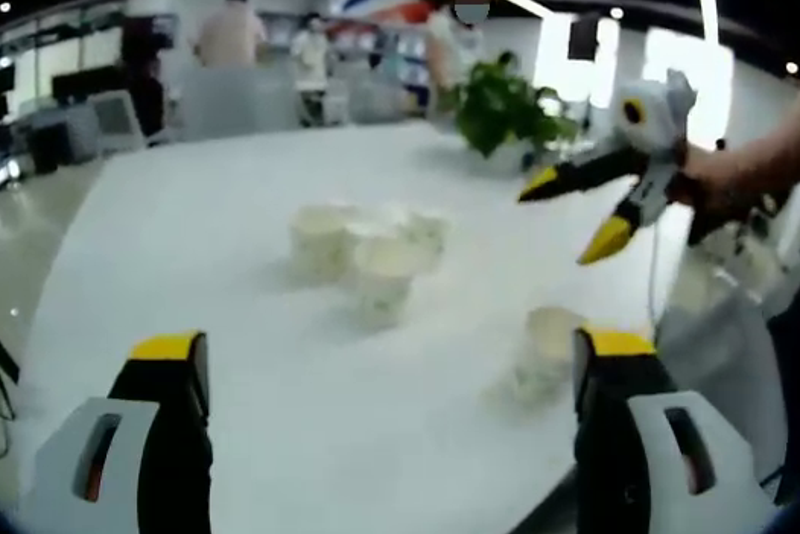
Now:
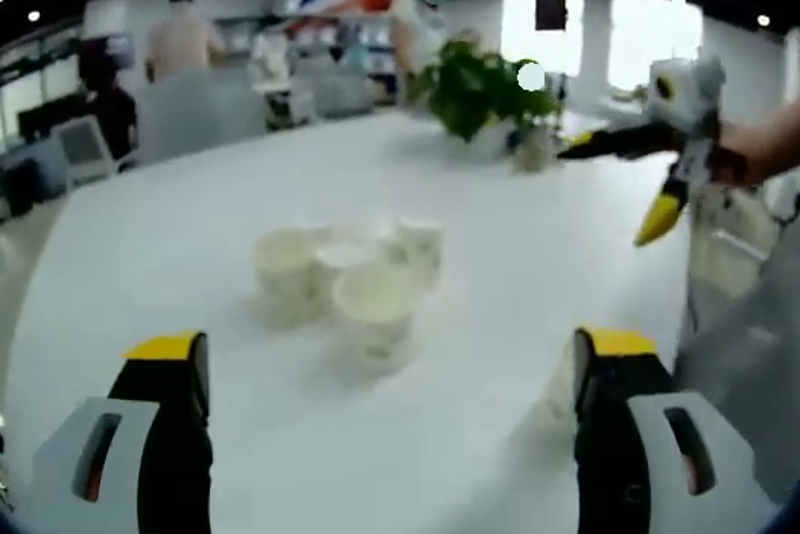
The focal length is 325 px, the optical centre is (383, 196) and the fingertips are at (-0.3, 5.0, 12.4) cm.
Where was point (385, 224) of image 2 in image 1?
[402, 212]
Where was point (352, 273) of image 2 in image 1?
[372, 241]
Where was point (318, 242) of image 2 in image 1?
[347, 217]
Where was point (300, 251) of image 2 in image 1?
[332, 222]
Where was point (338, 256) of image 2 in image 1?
[362, 228]
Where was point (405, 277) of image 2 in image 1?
[414, 253]
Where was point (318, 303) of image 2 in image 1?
[340, 264]
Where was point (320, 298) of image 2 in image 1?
[342, 259]
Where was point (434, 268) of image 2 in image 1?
[437, 253]
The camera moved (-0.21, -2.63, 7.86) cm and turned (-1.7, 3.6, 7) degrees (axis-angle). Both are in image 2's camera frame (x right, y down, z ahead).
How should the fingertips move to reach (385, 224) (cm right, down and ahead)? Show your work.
In image 1: (402, 212)
Lens distortion: small
Without the rotation = (402, 212) rotated by (1.7, -3.6, -7) degrees = (383, 201)
Shift in y = 201 − 224 = -23 px
Pixels from centre = 201 − 196 = 5 px
Depth = (focal length × move down − pixels from centre × move ahead) / shift = (325 × (-2.63) − 5 × 7.86) / (-23) = (-854.75 − 39.3) / (-23) = -894.05 / (-23) = 38.9 cm
Right of the camera = (x − centre x) × depth / focal length = (385 − 383) × 38.9 / 325 = 0.2 cm
Down from the camera = (y − centre y) × depth / focal length = (224 − 196) × 38.9 / 325 = 3.4 cm
From the fingertips = (right, down, depth) − fingertips = (0.2, 3.4, 38.9) − (-0.3, 5.0, 12.4) = (0.5, -1.6, 26.5) cm
Between the fingers? no
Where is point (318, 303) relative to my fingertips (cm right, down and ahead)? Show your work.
In image 1: (340, 264)
Lens distortion: too large to triangulate
Depth by eye ≈ 31.5 cm
Right of the camera ≈ -6.7 cm
Down from the camera ≈ 11.0 cm
From the fingertips = (right, down, depth) − fingertips = (-6.7, 11.0, 31.5) − (-0.3, 5.0, 12.4) = (-6.4, 6.0, 19.1) cm
Between the fingers? no
